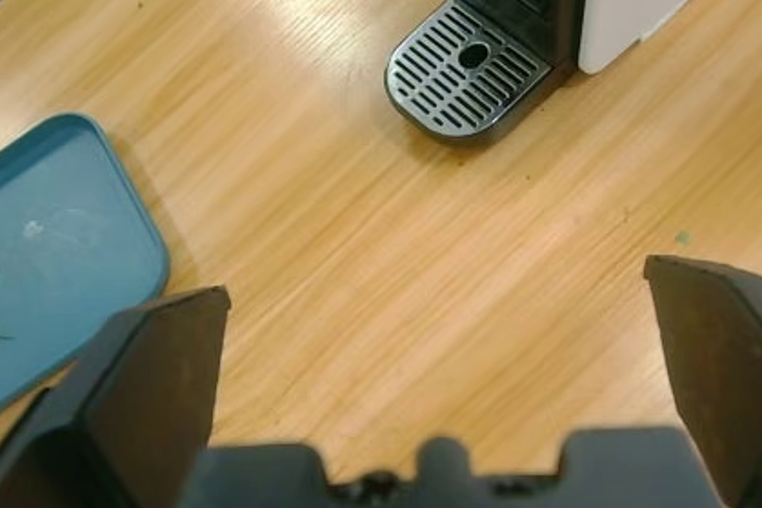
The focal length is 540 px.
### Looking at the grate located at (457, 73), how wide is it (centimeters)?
7.6 centimetres.

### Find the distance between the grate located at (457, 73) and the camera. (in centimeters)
31.8 centimetres.

